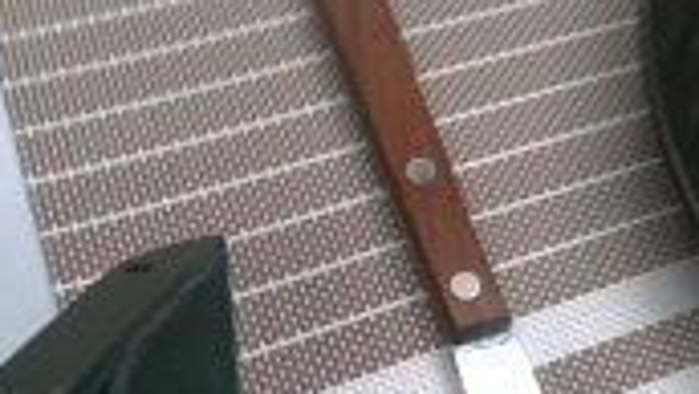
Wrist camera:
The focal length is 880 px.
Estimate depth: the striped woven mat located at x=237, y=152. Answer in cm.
20.1 cm

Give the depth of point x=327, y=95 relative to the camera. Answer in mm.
207 mm

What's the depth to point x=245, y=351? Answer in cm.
18.0 cm

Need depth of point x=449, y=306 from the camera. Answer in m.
0.174 m

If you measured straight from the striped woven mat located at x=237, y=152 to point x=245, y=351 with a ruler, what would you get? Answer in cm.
4.6 cm

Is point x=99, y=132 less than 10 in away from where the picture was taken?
yes

